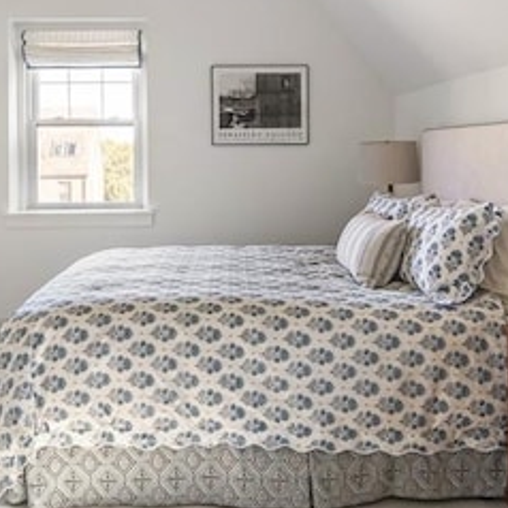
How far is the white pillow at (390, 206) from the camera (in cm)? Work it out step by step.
Endpoints: (367, 200), (408, 211)
True size ≈ 21.4 cm
Size in the image = sqrt((408 - 367)^2 + (211 - 200)^2) = 42 px
Focal length ≈ 660 px
Distance = focal length * true size / size in the image = 660 * 21.4 / 42 = 336.3 cm
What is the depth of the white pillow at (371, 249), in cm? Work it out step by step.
Endpoints: (379, 215), (360, 285)
True size ≈ 29.5 cm
Size in the image = sqrt((379 - 360)^2 + (285 - 215)^2) = 73 px
Distance = focal length * true size / size in the image = 660 * 29.5 / 73 = 266.7 cm
